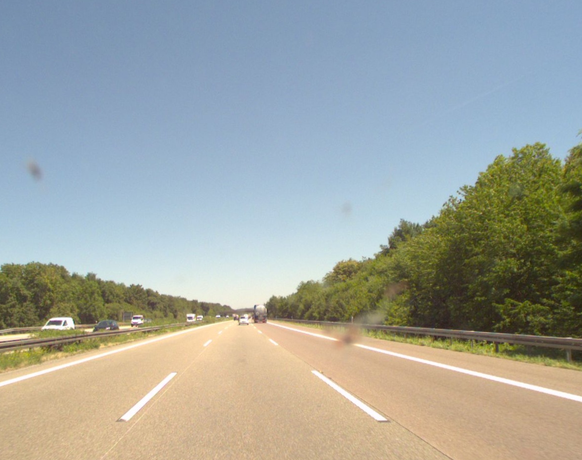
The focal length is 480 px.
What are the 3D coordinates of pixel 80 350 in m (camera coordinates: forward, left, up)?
(20.22, 9.62, -5.34)

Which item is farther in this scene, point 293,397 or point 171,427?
point 293,397

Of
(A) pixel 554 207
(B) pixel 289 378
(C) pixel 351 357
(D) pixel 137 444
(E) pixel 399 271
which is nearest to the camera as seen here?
(D) pixel 137 444

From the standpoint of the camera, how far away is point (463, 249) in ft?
110

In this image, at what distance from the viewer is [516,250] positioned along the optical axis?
1072 inches

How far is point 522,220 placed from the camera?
29156 mm

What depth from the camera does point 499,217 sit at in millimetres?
31722

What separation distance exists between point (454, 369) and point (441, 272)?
20304 mm

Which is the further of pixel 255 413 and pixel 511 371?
pixel 511 371

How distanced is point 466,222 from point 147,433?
30182 mm

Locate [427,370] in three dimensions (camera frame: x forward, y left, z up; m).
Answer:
(12.68, -3.47, -3.64)

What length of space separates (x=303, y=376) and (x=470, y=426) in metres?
5.53

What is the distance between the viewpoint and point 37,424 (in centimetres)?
620

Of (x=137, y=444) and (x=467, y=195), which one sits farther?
(x=467, y=195)

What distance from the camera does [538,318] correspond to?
24.5m

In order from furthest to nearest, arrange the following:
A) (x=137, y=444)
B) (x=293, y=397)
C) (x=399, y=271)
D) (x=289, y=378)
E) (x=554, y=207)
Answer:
(x=399, y=271), (x=554, y=207), (x=289, y=378), (x=293, y=397), (x=137, y=444)

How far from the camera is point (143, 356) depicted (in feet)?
57.3

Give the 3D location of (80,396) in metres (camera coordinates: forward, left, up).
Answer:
(8.52, 4.11, -3.14)

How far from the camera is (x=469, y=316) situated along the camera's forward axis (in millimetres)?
31514

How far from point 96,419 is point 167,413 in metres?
1.06

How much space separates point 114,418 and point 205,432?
1.72 metres

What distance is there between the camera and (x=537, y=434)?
5.98 metres

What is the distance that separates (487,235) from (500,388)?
2340 cm
